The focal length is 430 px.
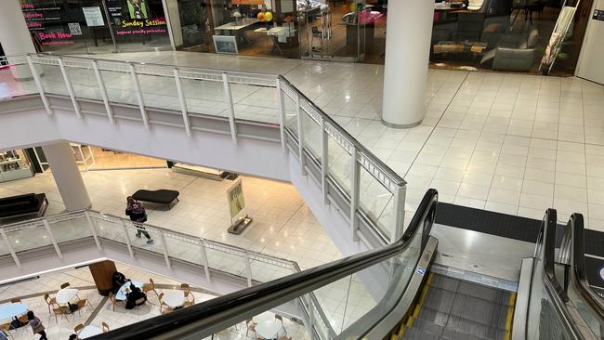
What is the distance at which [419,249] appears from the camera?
3789 millimetres

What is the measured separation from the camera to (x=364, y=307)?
3.00 meters

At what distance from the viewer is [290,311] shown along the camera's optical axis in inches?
112

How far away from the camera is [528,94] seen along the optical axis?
8141mm

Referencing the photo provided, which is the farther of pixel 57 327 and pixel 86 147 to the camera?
pixel 86 147

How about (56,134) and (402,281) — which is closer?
(402,281)

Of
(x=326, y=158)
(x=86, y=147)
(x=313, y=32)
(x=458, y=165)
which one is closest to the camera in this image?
(x=326, y=158)

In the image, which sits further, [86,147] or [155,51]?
[86,147]

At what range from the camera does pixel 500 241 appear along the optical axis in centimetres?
420

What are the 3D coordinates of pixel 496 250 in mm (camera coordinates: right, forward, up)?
(1831, 4055, -756)

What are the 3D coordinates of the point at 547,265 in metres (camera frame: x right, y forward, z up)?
(1.57, 2.75, -0.61)

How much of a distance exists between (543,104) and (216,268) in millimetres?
6931

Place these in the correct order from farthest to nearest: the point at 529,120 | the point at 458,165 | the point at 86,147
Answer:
the point at 86,147
the point at 529,120
the point at 458,165

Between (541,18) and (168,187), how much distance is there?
12.9 m

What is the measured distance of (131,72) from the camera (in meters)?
7.35

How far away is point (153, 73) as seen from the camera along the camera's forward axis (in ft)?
23.5

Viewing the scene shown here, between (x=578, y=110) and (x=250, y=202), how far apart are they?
10.3m

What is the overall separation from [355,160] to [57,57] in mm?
6649

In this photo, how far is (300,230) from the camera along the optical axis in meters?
13.3

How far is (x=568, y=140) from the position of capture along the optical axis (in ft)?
20.6

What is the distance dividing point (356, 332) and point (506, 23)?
9184mm

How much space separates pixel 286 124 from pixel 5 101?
20.1ft

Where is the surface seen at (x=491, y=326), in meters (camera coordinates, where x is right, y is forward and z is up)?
(1.43, 3.27, -1.19)
